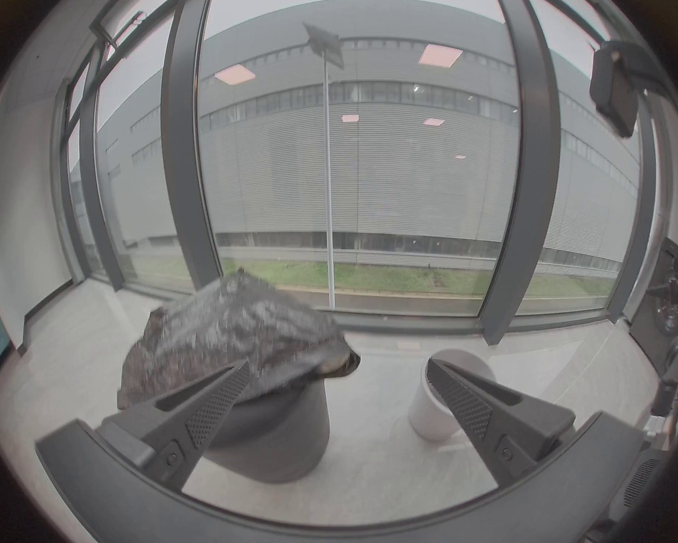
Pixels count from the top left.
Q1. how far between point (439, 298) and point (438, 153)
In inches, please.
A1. Approximately 24.4 in

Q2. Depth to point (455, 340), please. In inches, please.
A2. Approximately 31.1 in

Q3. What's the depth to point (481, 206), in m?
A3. Approximately 0.627 m

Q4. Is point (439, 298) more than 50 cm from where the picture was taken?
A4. Yep

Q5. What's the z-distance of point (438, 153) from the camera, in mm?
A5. Approximately 567 mm

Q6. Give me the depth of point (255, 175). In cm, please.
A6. Approximately 66.1 cm

